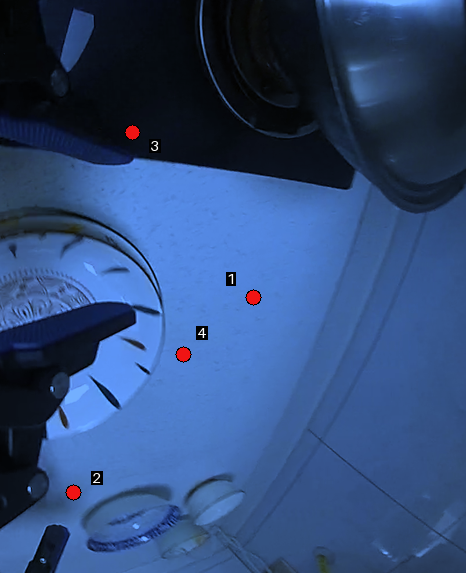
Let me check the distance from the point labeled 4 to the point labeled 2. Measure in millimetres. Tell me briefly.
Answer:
Around 277 millimetres, point to point.
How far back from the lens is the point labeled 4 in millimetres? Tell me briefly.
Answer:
Close to 378 millimetres.
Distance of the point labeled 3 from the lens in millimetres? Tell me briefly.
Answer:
Depth: 229 millimetres.
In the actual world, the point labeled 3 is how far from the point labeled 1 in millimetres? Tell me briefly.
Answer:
approx 235 millimetres
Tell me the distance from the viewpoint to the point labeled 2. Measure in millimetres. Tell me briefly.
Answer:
403 millimetres, roughly.
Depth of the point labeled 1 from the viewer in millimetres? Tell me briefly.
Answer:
The camera is 406 millimetres from the point labeled 1.
